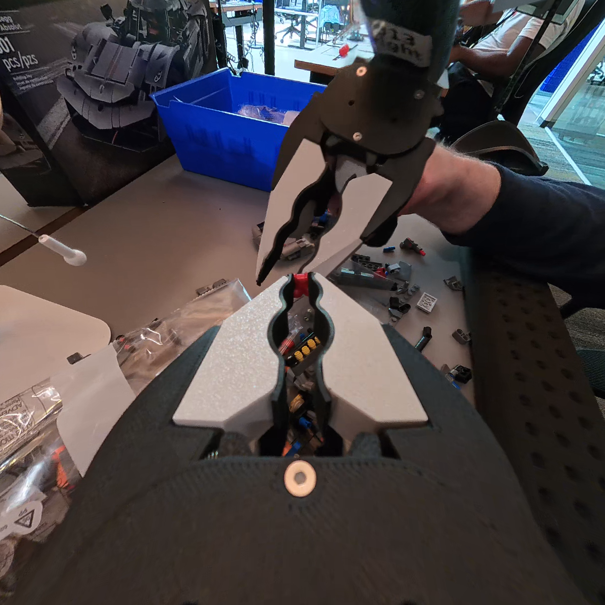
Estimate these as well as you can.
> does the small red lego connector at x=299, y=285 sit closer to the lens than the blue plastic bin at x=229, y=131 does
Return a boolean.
True
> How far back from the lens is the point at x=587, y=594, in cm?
14 centimeters.
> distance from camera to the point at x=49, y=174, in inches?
12 inches.
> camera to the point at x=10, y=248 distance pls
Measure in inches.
12 inches.
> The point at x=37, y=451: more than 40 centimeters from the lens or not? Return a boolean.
False
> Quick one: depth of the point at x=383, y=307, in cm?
29 centimeters.
